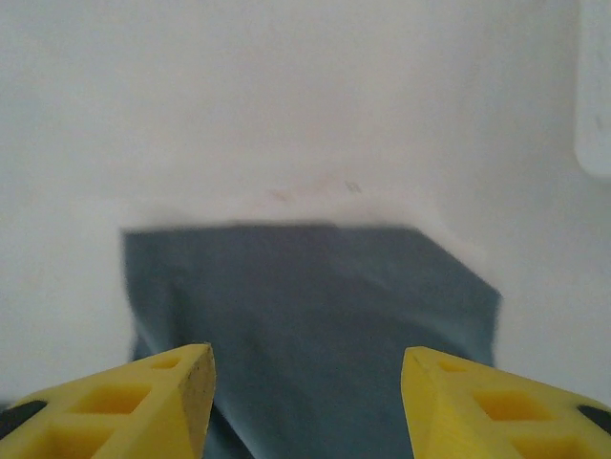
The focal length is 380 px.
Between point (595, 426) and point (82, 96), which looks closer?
point (595, 426)

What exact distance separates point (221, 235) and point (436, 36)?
16.4cm

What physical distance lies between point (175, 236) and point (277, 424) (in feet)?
0.379

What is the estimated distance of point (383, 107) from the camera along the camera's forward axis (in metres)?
0.209

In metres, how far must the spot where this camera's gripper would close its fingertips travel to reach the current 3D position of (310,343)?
0.111

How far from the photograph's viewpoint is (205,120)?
0.211 meters

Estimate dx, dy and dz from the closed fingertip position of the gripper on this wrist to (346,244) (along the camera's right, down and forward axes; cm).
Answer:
(2.2, -2.6, 11.0)

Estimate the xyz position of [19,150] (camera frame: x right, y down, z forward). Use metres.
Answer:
(-0.163, -0.045, 0.213)

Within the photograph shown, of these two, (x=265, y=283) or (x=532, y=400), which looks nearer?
(x=532, y=400)

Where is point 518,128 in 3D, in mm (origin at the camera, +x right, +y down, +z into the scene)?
(119, -56, 206)

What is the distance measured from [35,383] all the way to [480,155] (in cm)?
27.7

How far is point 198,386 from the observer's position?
3.20 inches

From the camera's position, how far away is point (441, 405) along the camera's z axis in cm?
6.9

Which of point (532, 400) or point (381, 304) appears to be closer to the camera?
point (532, 400)

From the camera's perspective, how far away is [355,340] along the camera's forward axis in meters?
0.201

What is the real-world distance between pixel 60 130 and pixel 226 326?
0.147 m

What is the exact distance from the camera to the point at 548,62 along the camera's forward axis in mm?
208

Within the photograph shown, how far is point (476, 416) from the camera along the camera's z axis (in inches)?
2.39

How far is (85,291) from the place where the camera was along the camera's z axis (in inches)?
8.18

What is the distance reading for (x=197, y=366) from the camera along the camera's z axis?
0.263 ft

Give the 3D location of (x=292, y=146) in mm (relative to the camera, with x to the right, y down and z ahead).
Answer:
(-6, -46, 209)

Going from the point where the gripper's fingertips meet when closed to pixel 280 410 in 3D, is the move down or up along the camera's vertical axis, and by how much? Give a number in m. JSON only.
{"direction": "down", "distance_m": 0.063}

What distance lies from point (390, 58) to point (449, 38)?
0.035 metres

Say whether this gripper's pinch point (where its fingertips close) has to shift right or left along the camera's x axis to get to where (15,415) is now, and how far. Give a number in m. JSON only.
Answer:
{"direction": "left", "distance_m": 0.048}

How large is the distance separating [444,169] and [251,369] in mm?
151
